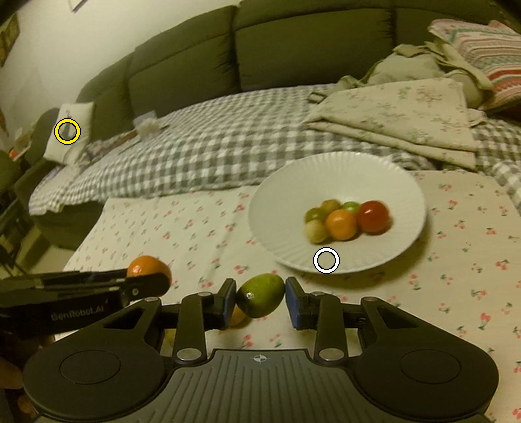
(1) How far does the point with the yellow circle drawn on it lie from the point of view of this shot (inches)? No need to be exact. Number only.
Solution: 38
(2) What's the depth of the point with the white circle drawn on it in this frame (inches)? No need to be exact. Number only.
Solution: 9
